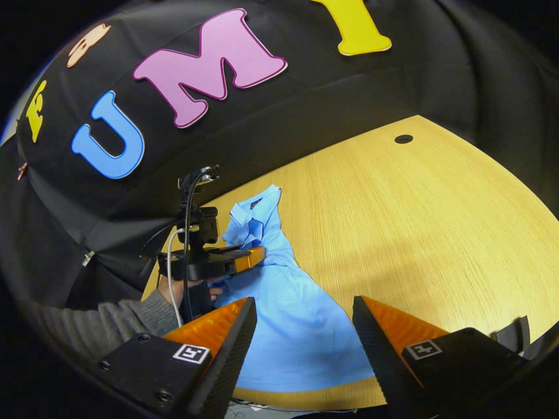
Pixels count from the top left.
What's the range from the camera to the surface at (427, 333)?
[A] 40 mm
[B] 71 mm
B
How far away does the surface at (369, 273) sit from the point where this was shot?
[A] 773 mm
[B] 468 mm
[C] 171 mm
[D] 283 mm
D
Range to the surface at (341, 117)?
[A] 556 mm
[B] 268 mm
A
